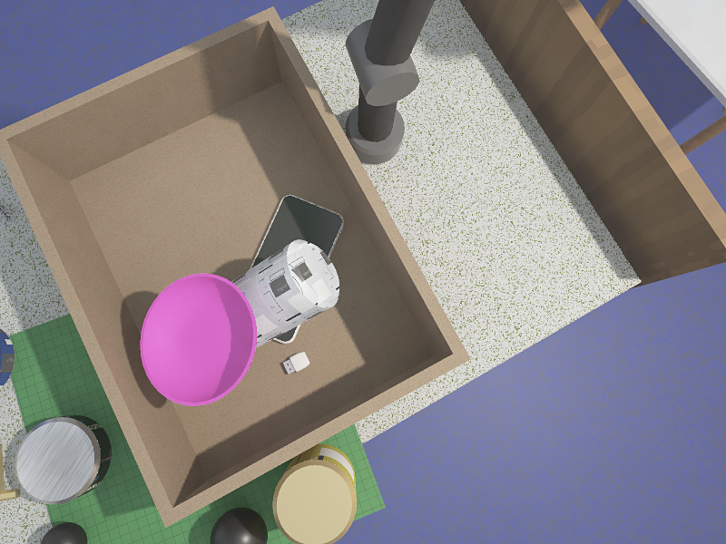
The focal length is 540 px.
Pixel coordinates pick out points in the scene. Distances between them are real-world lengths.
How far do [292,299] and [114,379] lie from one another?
6.74 inches

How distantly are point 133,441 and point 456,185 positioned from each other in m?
0.44

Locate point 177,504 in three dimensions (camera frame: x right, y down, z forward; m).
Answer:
(-0.161, 0.203, 0.468)

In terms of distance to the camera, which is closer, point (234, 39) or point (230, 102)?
point (234, 39)

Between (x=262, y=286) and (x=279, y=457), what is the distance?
15.1cm

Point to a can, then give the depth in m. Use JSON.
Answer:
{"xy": [63, 459], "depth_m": 0.542}

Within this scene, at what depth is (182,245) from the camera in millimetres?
617

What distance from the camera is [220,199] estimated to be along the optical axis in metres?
0.63

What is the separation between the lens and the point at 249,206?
627mm

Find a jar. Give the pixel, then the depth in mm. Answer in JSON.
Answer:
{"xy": [289, 288], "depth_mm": 481}

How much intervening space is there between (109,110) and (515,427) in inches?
50.36

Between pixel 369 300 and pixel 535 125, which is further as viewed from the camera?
pixel 535 125

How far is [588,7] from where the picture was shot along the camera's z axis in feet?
5.57

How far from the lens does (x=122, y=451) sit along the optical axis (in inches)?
22.76

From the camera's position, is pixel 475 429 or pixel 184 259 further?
pixel 475 429

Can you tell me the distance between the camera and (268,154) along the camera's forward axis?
63.9cm

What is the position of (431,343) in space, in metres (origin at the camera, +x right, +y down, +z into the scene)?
(0.073, 0.075, 0.569)

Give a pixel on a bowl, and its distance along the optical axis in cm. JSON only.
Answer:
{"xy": [198, 339], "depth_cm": 51.6}

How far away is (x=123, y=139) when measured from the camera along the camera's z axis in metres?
0.60

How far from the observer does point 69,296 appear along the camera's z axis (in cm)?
48.7
